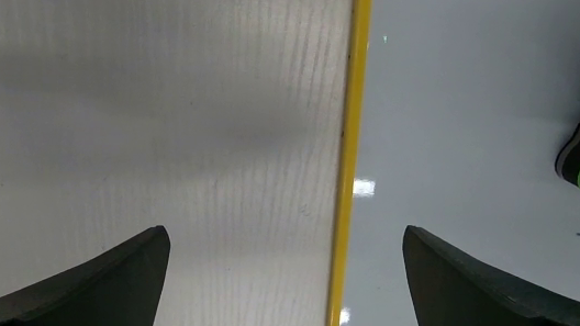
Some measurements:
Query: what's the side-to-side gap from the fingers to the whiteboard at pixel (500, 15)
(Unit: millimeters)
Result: Probably 96 mm right.
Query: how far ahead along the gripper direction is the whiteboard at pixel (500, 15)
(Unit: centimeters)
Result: About 9.9 cm, forward only.
